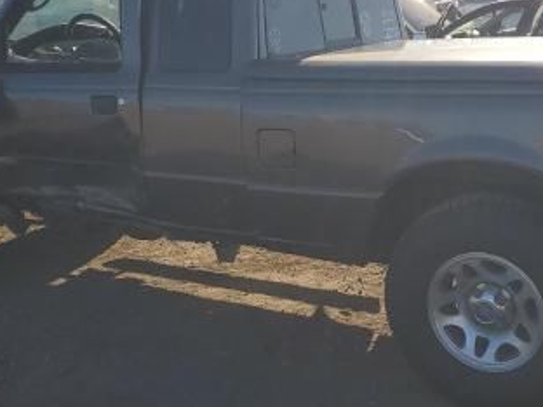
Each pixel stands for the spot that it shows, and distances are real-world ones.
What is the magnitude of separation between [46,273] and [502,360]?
325 cm

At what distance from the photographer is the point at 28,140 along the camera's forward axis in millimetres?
4559

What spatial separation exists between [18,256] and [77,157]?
5.81 ft

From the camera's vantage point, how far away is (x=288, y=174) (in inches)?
145

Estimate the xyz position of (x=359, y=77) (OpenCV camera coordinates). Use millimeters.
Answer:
(377, -541, 3455)

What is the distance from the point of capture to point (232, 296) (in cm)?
489

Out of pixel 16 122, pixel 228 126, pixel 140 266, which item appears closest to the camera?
pixel 228 126

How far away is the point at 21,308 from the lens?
4.90 m

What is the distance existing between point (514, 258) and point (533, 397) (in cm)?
58

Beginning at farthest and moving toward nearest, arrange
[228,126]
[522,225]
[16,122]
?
[16,122]
[228,126]
[522,225]

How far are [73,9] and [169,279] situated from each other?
5.71 feet

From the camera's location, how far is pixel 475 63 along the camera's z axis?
10.6ft

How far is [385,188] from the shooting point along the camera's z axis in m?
3.44

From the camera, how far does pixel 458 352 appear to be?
339cm

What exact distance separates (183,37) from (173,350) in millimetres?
1574

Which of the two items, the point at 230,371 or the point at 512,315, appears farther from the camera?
the point at 230,371

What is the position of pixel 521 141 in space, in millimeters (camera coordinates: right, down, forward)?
(964, -238, 3079)

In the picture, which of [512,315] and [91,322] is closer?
[512,315]

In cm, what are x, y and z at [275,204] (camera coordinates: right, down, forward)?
(2, 0, 376)

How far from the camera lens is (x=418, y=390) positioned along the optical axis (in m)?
3.67

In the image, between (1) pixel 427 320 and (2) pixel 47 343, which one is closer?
(1) pixel 427 320

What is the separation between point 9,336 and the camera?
14.8ft

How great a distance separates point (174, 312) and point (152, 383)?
2.84ft
